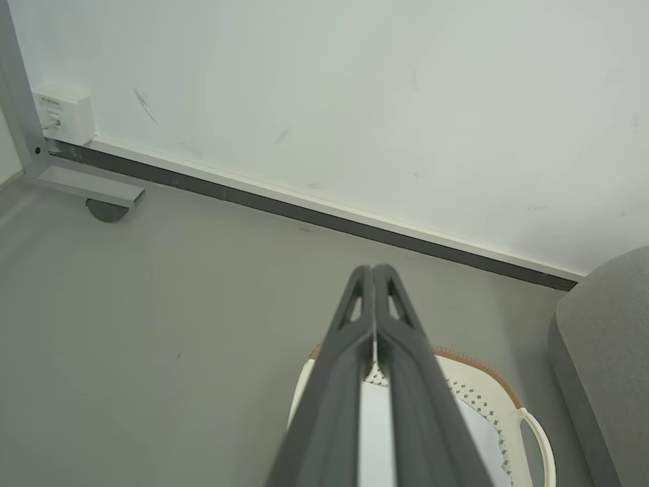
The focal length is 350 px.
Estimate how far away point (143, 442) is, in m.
0.426
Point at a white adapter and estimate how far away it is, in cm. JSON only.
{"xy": [63, 102], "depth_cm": 60.3}
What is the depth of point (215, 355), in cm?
53.3
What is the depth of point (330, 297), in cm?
68.4
